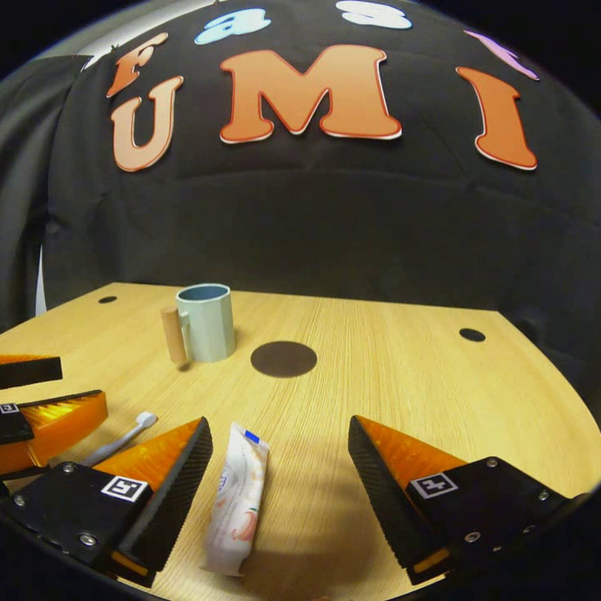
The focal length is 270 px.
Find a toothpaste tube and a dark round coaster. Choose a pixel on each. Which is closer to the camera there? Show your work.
Toothpaste tube: at (237, 499), depth ≈ 14.5 cm
Dark round coaster: at (283, 359), depth ≈ 35.6 cm
Comparison: 14.5 < 35.6
Answer: toothpaste tube
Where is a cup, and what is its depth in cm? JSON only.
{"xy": [206, 321], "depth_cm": 32.5}
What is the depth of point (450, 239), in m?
0.409
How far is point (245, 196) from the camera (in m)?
0.499
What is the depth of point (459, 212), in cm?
37.1
